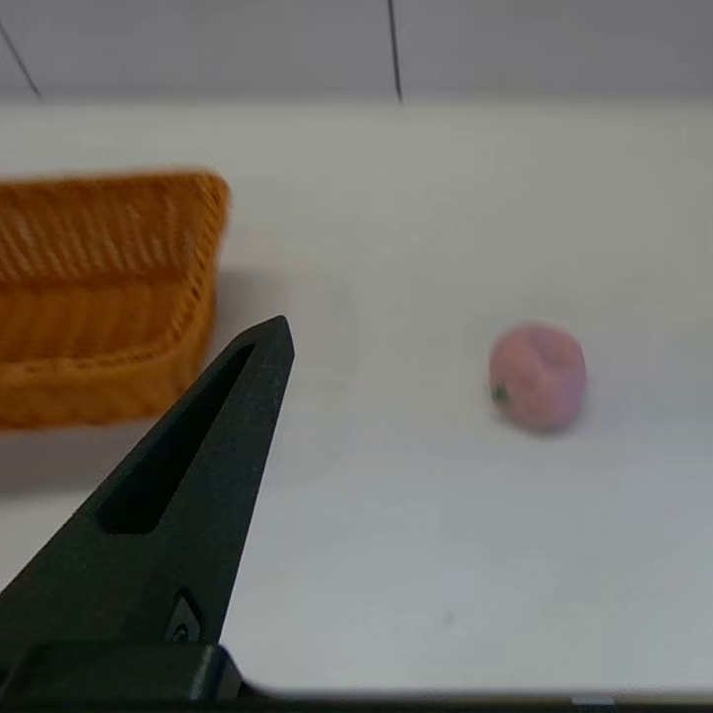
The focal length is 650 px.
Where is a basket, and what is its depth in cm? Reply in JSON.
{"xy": [27, 288], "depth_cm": 50.0}
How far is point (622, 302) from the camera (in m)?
0.52
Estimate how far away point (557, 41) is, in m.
0.60
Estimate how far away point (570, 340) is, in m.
0.47
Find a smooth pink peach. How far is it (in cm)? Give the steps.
Location: (538, 357)
Edge pixels: (490, 377), (585, 377)
Apparent size = 585 - 490 = 95 px
True size: about 6.8 cm
Depth = focal length * true size / apparent size = 650 * 6.8 / 95 = 46.5 cm
